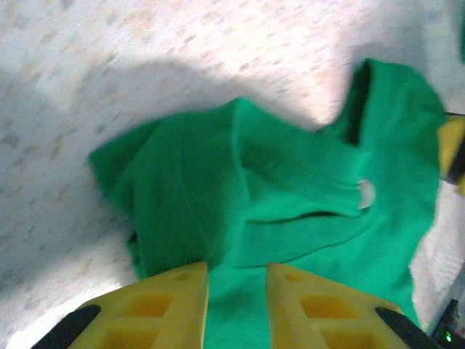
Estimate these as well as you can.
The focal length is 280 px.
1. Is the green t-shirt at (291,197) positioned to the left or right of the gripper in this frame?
right
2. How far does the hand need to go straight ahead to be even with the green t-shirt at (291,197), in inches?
1.8
